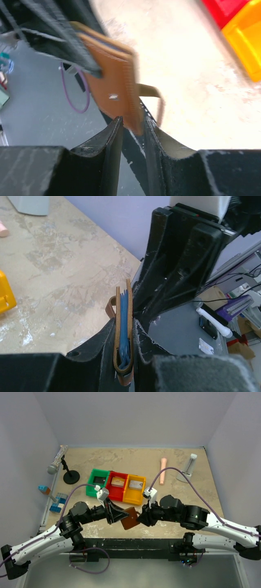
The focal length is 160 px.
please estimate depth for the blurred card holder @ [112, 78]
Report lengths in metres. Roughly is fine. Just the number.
0.13
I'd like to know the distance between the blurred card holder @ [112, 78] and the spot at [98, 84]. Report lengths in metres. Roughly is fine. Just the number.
0.03
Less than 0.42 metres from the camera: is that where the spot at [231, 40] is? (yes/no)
Yes.
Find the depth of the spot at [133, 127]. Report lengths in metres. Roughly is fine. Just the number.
0.17
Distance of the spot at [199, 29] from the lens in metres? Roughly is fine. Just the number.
0.36
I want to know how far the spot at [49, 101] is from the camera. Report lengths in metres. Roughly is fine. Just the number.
0.52
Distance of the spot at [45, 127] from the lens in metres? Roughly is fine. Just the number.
0.51
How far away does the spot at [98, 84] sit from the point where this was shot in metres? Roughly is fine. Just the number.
0.15
